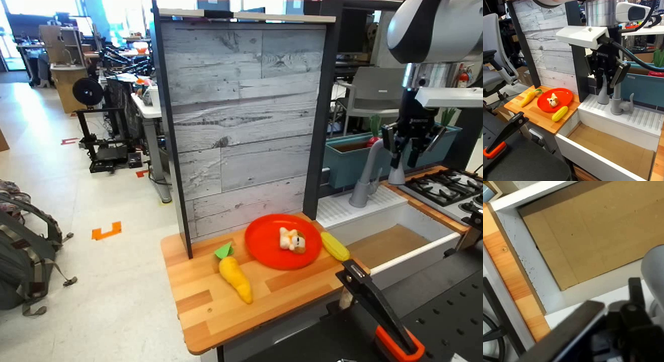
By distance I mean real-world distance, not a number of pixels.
The estimated distance from the spot at column 662, row 299 to the spot at column 575, row 218 is 11.1 inches.
The estimated depth of the spot at column 536, row 258 from the camera is 16.8 inches.
Between the spot at column 630, row 222 and the spot at column 662, row 299, the one that lies farther from the camera is the spot at column 630, row 222.
The distance between the lens and the spot at column 517, row 289 is 14.6 inches.
Straight-line distance, the spot at column 630, row 222 to the spot at column 594, row 259: 3.3 inches.
The spot at column 594, row 259 appears at a camera distance of 17.2 inches.
Of the two, the spot at column 543, row 360 and the spot at column 575, row 218, the one nearest the camera is the spot at column 543, row 360.
